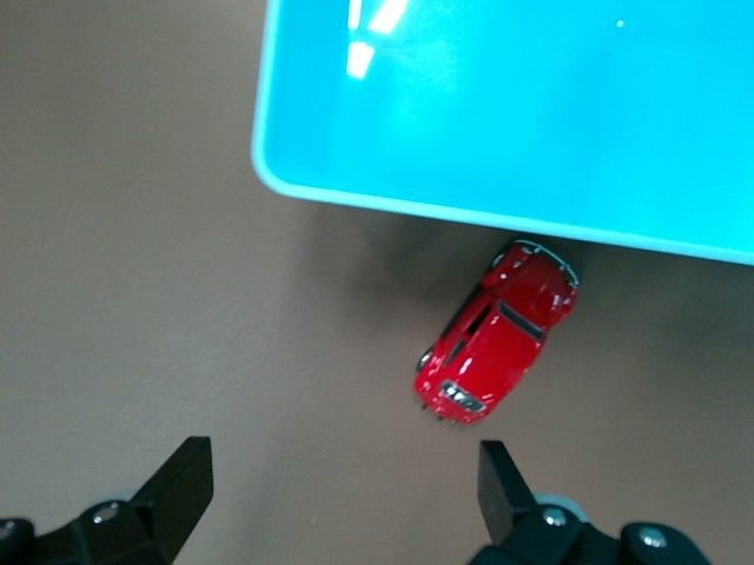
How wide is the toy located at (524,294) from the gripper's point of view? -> Looks like 49 mm.
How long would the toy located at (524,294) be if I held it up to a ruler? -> 110 mm, roughly.
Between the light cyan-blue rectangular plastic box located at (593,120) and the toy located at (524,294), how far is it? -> It's about 105 mm.
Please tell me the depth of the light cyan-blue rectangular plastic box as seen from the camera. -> Estimated at 249 mm.
